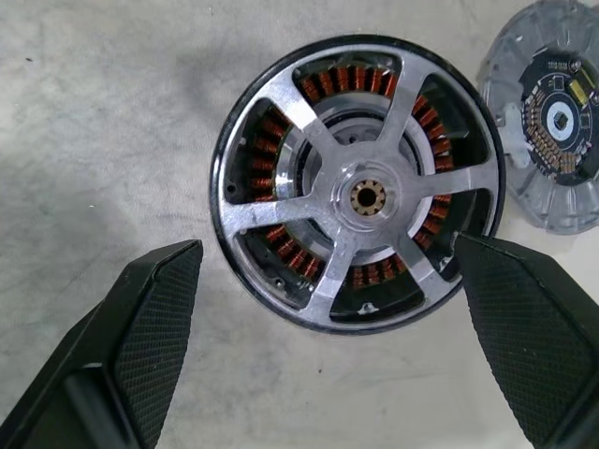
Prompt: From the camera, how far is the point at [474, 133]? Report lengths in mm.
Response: Around 121 mm.

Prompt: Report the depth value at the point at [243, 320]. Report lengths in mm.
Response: About 143 mm.

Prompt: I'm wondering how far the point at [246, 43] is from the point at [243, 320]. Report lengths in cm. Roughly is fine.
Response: The distance is about 10 cm.

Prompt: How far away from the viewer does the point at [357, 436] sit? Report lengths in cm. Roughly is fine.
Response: Looks like 15 cm.

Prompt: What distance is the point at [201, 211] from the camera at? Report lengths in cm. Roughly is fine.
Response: 14 cm or so.

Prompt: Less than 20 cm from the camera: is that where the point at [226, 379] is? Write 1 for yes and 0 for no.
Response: 1

